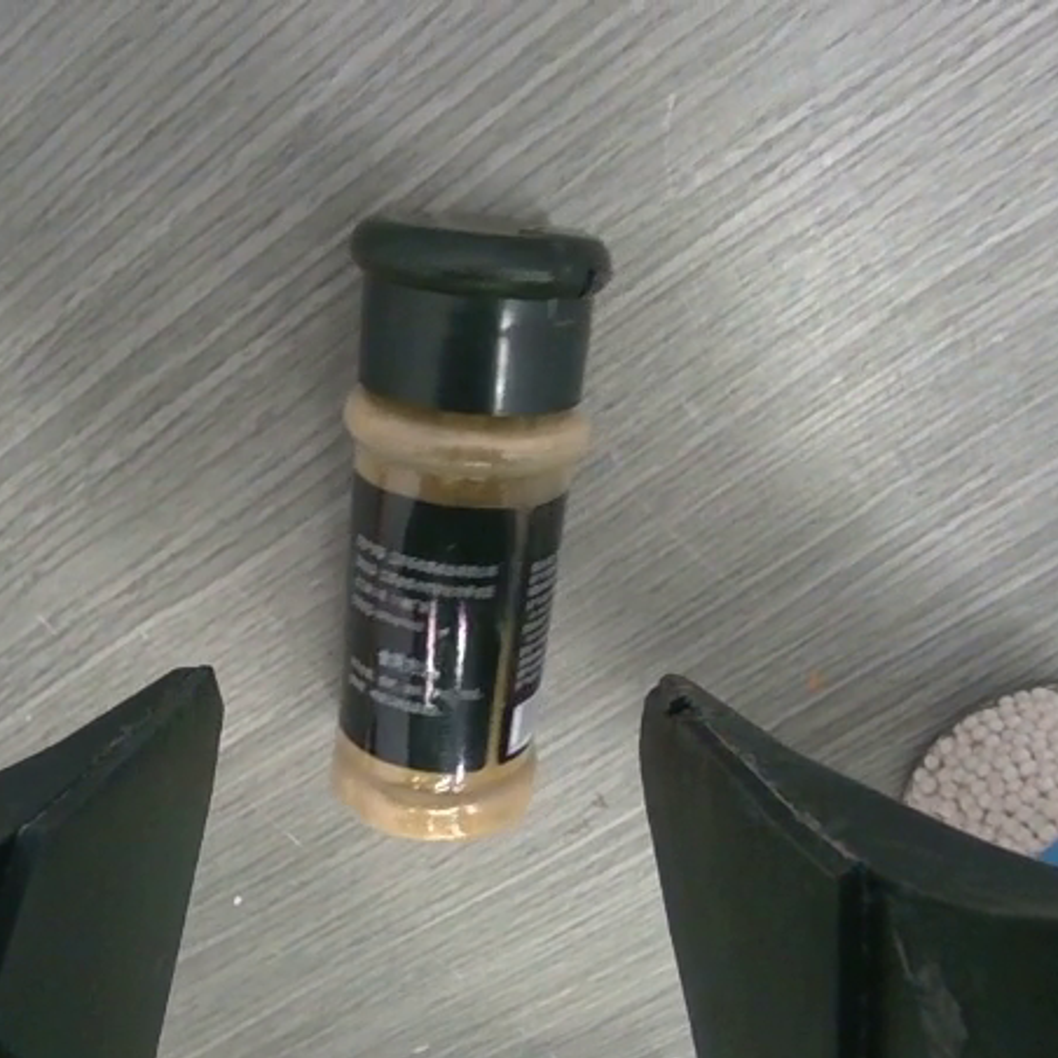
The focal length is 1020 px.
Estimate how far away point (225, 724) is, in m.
0.218
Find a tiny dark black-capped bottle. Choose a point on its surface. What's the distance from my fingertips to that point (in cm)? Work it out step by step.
Where the fingertips would meet: at (421, 697), depth ≈ 14.9 cm
Tiny dark black-capped bottle: at (464, 422), depth ≈ 15.7 cm
Ahead = object depth - fingertip depth = 15.7 - 14.9 = 0.8 cm
Right of the fingertips ≈ 0.7 cm
Down from the fingertips ≈ -4.2 cm
Total distance = √(ahead² + right² + down²) = √(0.8² + 0.7² + (-4.2)²) = 4.3 cm
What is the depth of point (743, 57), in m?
0.167
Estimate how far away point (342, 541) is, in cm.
20.1
